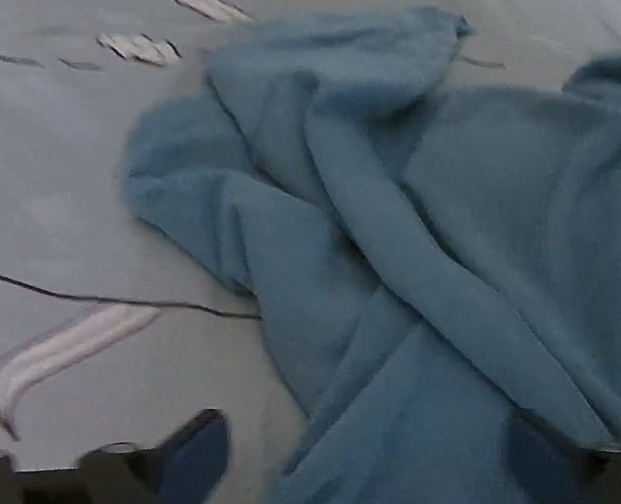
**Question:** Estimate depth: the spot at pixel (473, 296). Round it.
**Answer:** Approx. 16 centimeters

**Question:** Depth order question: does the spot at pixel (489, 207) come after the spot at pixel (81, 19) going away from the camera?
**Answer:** Nope

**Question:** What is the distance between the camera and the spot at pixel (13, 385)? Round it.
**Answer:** Approx. 14 centimeters

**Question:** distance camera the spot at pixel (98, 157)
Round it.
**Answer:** Approx. 21 centimeters

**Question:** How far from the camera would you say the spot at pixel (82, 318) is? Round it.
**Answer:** Approx. 16 centimeters

